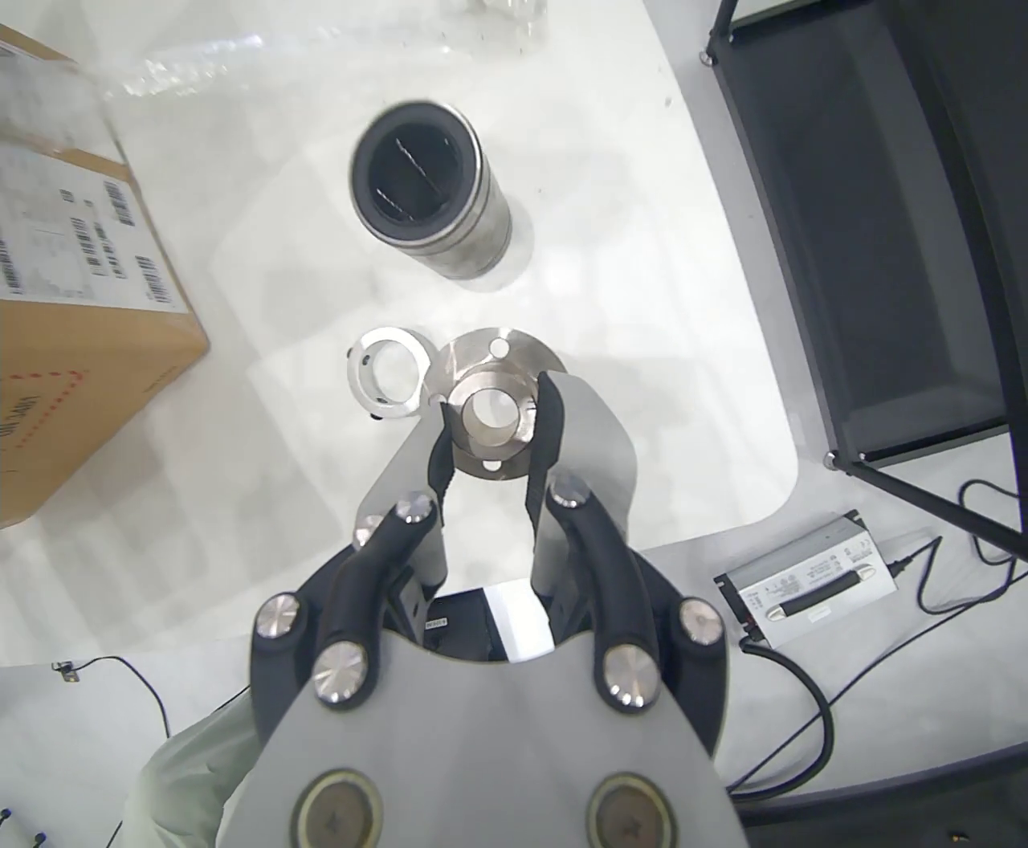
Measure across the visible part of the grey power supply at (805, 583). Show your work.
Real size ≈ 14.1 cm
Endpoints: (787, 545), (823, 619)
Size in pixels = √((823 - 787)² + (619 - 545)²) = 82 px
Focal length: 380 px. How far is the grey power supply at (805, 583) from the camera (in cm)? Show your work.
Depth = focal length × real size / size in pixels = 380 × 14.1 / 82 = 65.3 cm
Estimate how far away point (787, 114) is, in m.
0.603
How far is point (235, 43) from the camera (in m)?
0.210
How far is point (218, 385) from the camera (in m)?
0.251
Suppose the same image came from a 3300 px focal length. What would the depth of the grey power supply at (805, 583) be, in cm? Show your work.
Depth = focal length × real size / size in pixels = 3300 × 14.1 / 82 = 567.4 cm
